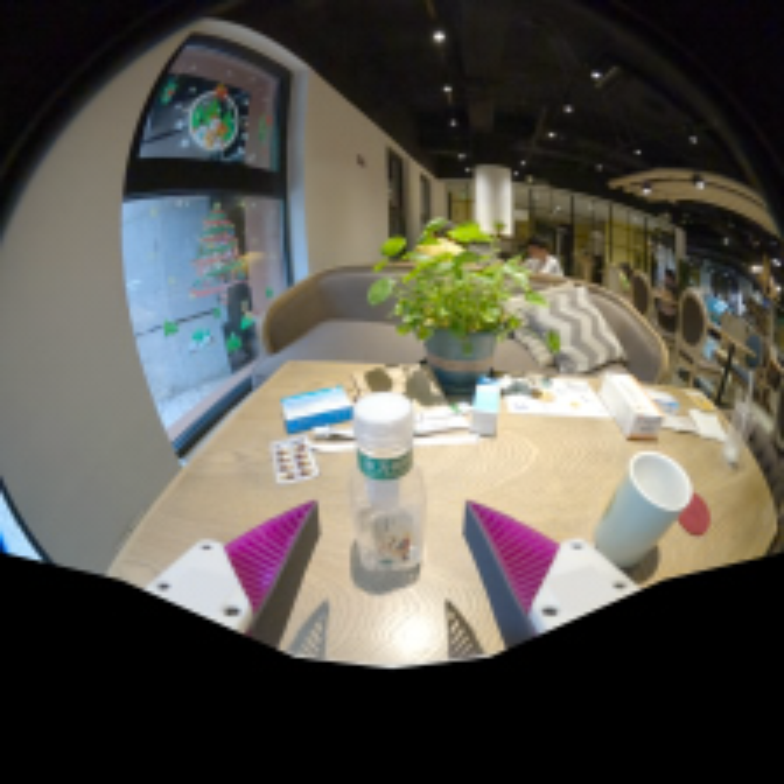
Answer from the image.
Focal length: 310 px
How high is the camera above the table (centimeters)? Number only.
26.3

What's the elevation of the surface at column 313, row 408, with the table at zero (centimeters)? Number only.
2.7

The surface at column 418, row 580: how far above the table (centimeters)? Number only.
0.0

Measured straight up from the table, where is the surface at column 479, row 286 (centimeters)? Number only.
19.0

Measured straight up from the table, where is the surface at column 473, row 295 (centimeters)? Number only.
17.6

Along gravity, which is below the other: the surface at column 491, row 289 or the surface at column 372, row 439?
surface at column 372, row 439

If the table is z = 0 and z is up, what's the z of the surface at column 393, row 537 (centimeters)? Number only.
6.1

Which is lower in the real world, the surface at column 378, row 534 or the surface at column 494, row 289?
surface at column 378, row 534

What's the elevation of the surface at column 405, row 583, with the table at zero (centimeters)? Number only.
0.0

